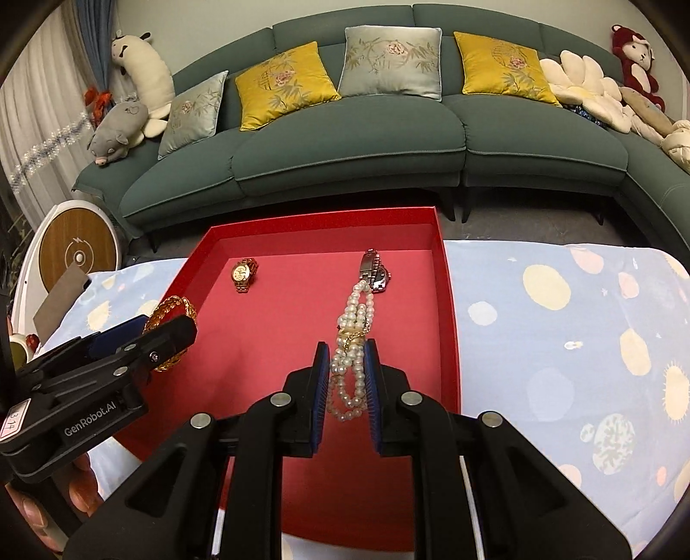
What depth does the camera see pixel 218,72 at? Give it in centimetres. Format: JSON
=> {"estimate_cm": 98.9}
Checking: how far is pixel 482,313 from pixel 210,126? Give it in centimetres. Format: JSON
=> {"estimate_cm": 125.8}
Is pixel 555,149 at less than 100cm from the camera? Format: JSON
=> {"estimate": true}
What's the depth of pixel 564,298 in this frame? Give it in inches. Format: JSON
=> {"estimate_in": 6.9}
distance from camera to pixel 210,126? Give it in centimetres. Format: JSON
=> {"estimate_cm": 93.8}
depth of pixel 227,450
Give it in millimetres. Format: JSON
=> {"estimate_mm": 60}
